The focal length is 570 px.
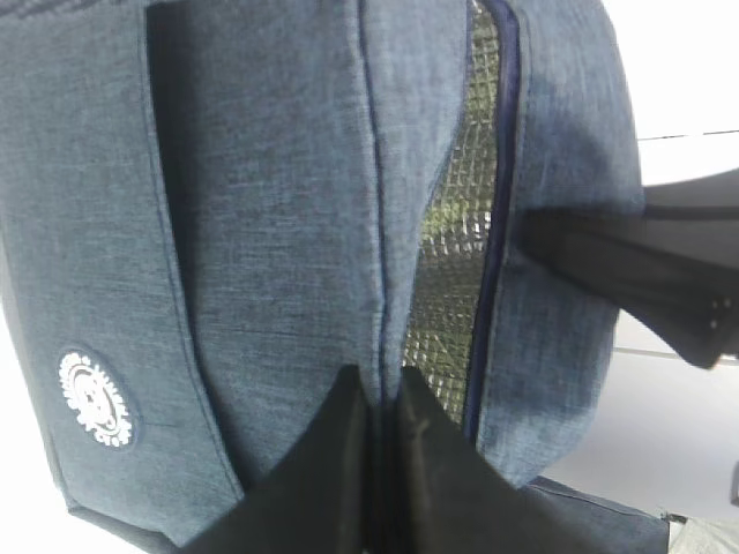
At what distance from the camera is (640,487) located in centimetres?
113.9

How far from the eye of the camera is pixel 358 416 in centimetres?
9.4

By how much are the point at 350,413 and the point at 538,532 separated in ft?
0.12

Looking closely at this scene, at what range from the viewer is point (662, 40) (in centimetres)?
87.0

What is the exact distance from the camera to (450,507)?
7.0cm

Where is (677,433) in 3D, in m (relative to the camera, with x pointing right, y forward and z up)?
(0.576, 1.075, -0.328)

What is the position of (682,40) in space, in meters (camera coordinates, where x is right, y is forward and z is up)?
(0.468, 0.858, 0.326)

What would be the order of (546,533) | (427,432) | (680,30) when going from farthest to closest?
(680,30) → (427,432) → (546,533)

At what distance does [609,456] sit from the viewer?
114.9 centimetres

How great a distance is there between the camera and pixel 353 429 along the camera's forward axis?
3.54 inches

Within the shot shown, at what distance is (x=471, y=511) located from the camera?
0.07m

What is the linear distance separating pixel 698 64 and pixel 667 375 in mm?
545

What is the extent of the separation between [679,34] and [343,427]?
968mm

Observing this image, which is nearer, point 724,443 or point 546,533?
point 546,533

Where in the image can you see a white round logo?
(95, 398)

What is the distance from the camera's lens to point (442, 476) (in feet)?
0.26

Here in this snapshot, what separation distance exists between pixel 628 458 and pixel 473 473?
122.2 centimetres

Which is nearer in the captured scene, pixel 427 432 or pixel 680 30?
pixel 427 432
